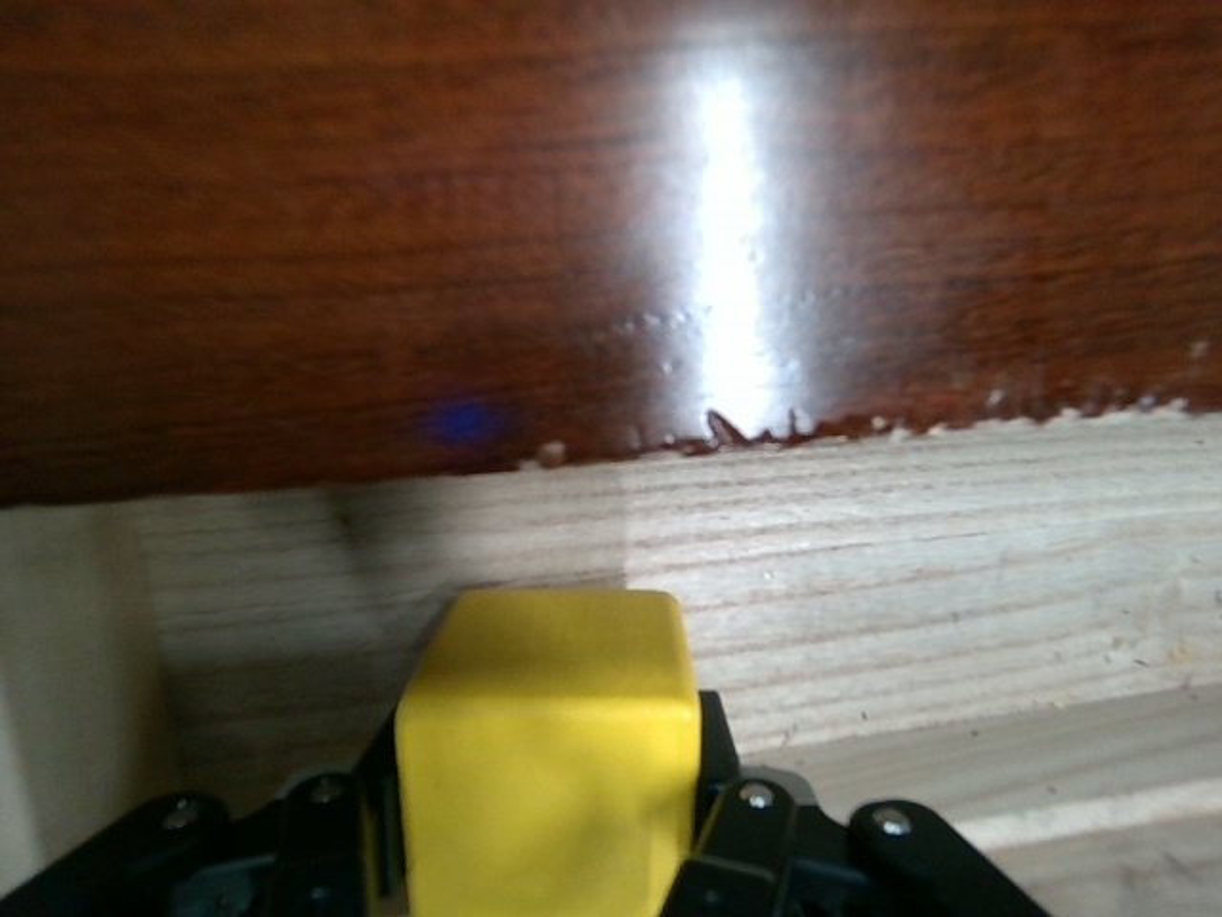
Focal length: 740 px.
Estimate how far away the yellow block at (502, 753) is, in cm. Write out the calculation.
Physical span ≈ 4.8 cm
Edges: (398, 753), (697, 753)
Span in pixels = 697 - 398 = 299 px
Distance = focal length · physical span / span in pixels = 740 · 4.8 / 299 = 11.9 cm
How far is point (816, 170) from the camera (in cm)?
9.7
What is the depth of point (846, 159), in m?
0.098
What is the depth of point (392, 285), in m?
0.092
